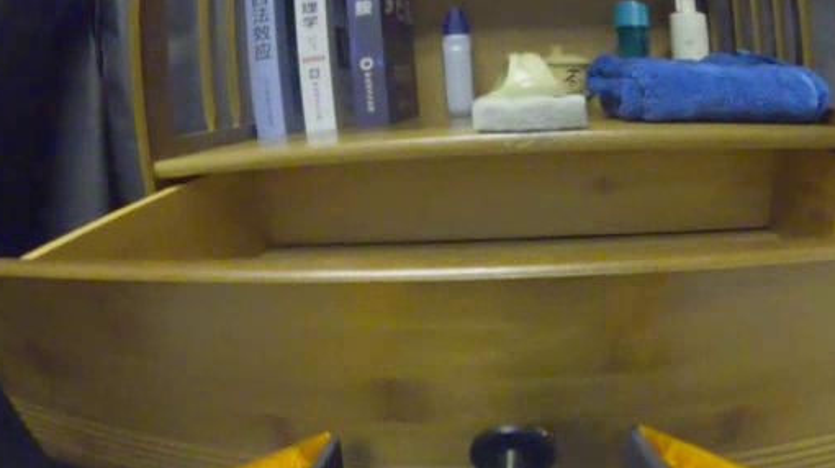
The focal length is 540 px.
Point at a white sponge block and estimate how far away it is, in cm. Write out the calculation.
Location: (529, 112)
Edges: (473, 112), (586, 112)
Apparent size = 586 - 473 = 113 px
Actual size ~ 7.3 cm
Depth = focal length * actual size / apparent size = 540 * 7.3 / 113 = 34.9 cm
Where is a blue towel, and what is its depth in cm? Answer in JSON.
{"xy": [732, 87], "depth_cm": 35.1}
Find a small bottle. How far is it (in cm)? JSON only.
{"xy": [455, 63], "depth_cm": 54.9}
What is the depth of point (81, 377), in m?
0.172
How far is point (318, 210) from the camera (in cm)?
46.6
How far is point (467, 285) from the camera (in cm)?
14.6
